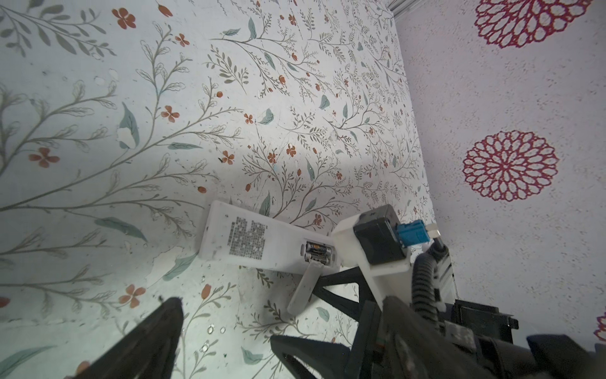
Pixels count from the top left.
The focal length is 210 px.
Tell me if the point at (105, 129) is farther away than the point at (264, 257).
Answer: no
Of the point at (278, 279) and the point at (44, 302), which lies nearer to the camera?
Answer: point at (44, 302)
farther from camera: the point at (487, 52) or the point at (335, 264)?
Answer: point at (487, 52)
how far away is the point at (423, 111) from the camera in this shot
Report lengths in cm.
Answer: 67.3
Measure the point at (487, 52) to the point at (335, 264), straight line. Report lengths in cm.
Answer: 69.7
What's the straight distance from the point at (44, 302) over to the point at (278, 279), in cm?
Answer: 17.9
